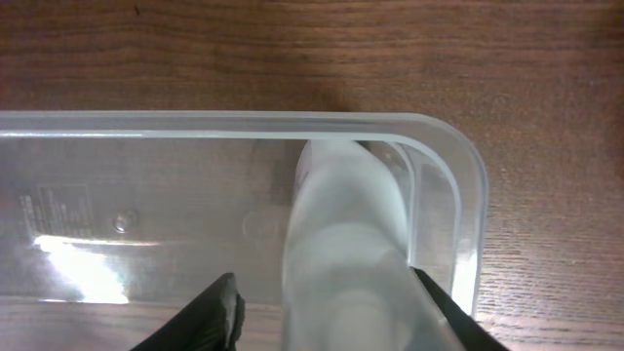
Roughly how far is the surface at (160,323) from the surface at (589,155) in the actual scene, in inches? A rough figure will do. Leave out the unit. 11
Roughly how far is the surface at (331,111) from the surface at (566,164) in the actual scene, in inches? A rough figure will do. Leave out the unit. 5
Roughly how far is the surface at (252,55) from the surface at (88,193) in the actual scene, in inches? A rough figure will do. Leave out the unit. 5
